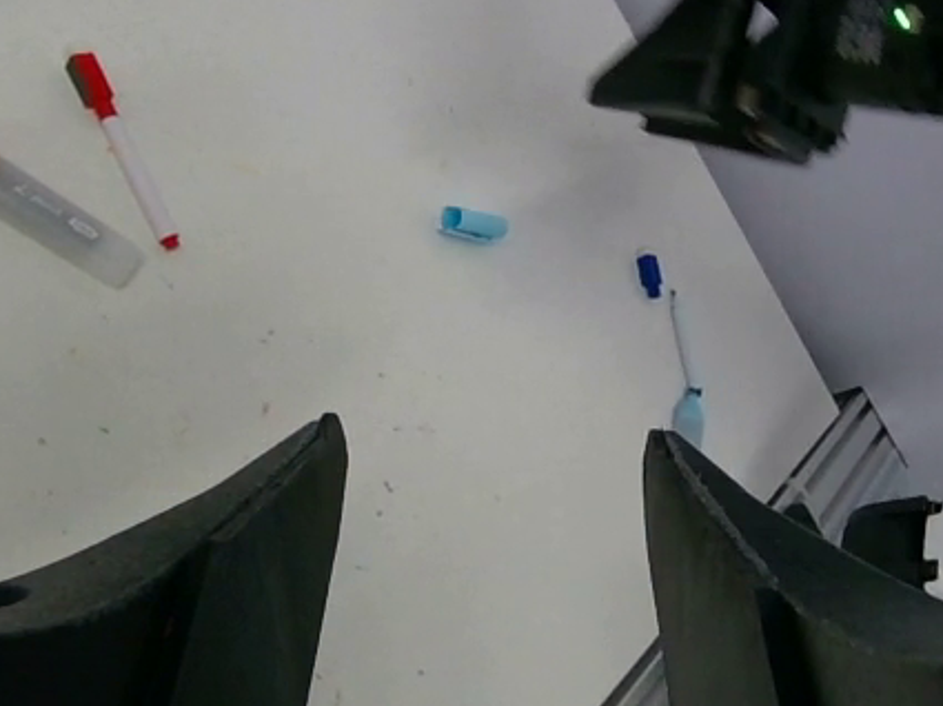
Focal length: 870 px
The depth of the light blue cap at pixel (460, 223) is 22 inches.
